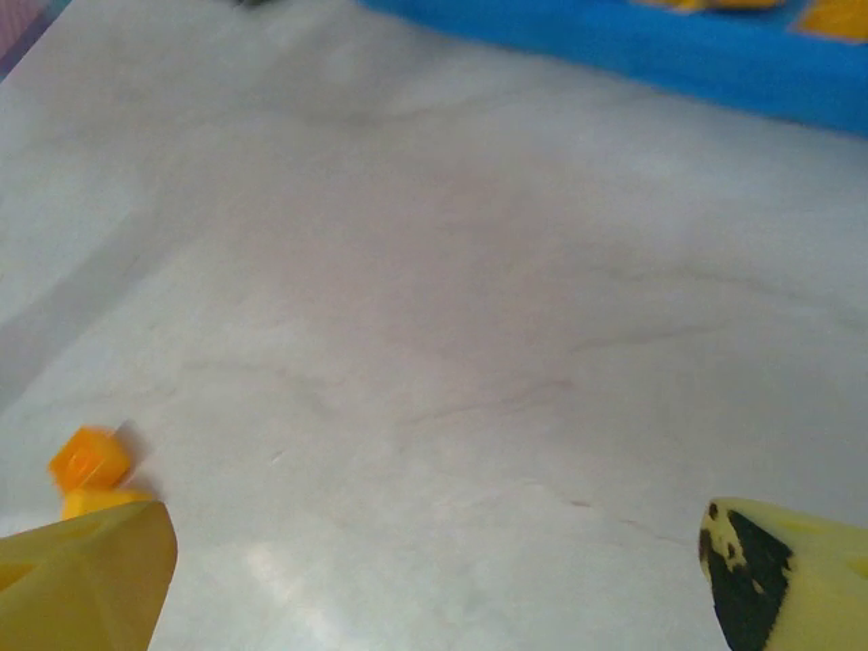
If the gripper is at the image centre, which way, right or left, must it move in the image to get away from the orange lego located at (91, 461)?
right
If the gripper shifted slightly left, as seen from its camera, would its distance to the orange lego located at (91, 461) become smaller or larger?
smaller
